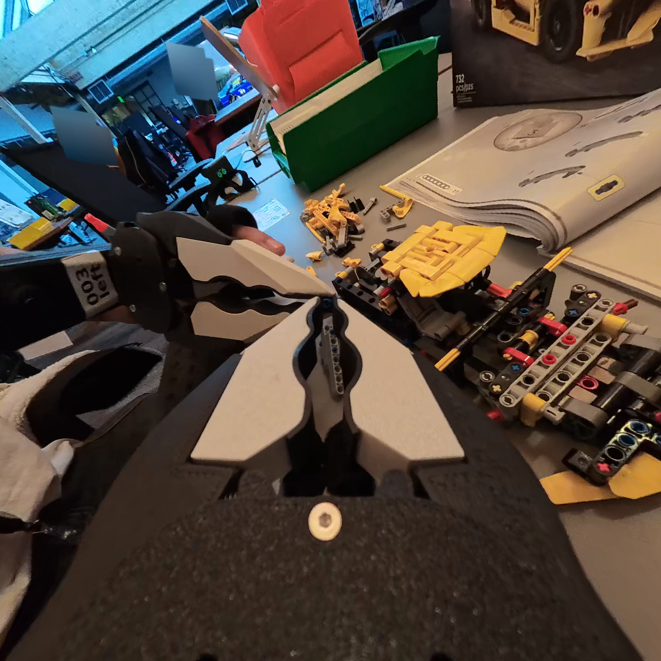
The range from the camera to the surface at (43, 229) is 2687 millimeters.
From where the picture was taken, the surface at (44, 246) is about 2774 millimeters away.
The distance between the lens and the surface at (237, 388) is 82 millimeters.
Comparing the surface at (593, 560) with the surface at (73, 75), the nearer to the camera is the surface at (593, 560).
Of the surface at (642, 303) and the surface at (41, 415), the one sitting further away is the surface at (41, 415).
The distance from the surface at (73, 75) to the surface at (642, 303) is 7703 millimeters.
